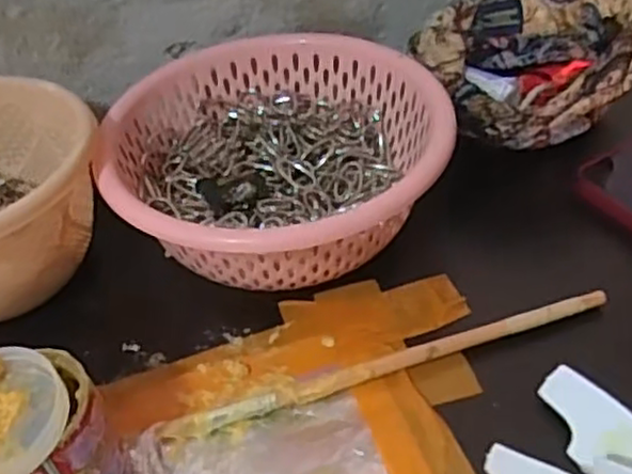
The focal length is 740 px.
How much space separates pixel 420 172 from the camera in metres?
0.43

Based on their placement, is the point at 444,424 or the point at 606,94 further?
the point at 606,94

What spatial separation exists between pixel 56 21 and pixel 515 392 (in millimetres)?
400

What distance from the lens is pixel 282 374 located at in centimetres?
42.6

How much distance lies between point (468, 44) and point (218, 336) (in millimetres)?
263

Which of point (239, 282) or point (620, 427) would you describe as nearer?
point (620, 427)

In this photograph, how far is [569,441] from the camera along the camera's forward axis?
1.263 feet

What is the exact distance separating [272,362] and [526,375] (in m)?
0.14

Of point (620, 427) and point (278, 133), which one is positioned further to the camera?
point (278, 133)

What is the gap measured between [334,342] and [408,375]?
0.05 m

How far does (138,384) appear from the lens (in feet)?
1.39

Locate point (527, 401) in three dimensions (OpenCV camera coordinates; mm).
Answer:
(115, 89, 407)

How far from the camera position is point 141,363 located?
44.3 centimetres

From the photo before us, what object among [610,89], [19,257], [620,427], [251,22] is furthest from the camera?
[251,22]

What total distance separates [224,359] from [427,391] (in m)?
0.12

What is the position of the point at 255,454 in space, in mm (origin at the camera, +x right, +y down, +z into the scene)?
(-32, 114, 388)

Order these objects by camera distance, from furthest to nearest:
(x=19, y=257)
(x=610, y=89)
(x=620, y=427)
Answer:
(x=610, y=89) > (x=19, y=257) > (x=620, y=427)

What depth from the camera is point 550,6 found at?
20.72 inches

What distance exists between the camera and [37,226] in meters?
0.43

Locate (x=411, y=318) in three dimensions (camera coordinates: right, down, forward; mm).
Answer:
(58, 49, 451)

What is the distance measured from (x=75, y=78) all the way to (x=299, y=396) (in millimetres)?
314

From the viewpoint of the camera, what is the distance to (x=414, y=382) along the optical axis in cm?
41.7

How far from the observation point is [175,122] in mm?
546
